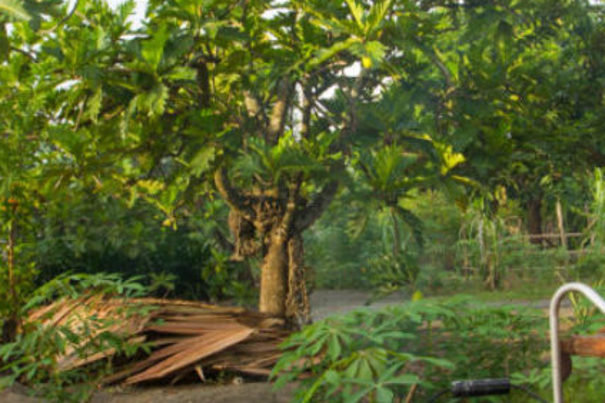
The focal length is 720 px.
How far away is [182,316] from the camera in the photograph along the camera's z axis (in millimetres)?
5227

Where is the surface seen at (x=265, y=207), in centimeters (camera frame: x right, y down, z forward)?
(-28, 5, 543)

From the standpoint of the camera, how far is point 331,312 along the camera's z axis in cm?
1062

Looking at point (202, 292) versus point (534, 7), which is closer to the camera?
point (534, 7)

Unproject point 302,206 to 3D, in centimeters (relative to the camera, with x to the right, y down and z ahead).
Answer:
(0, 4, 550)

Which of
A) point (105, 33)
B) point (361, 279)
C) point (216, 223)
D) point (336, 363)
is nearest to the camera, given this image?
point (336, 363)

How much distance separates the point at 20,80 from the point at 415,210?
1226 cm

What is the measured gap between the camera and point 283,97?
5273 millimetres

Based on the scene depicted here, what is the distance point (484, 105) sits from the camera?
469 centimetres

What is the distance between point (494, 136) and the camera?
464cm

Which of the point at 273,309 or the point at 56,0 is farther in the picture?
the point at 273,309

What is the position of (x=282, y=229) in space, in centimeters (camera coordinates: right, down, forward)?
(-15, 21, 542)

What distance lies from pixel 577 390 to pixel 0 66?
4.05 m

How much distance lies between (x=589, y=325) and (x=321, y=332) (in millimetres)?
1192

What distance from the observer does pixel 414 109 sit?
17.1 feet

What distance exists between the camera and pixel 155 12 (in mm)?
4415

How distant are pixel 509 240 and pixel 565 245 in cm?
101

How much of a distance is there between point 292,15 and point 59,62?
1415 millimetres

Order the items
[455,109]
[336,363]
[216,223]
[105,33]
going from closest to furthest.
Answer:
[336,363], [105,33], [455,109], [216,223]

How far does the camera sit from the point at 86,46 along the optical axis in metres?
3.96

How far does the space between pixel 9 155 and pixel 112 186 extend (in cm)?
74

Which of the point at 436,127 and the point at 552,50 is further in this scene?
the point at 552,50

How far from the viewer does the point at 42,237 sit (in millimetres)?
7163
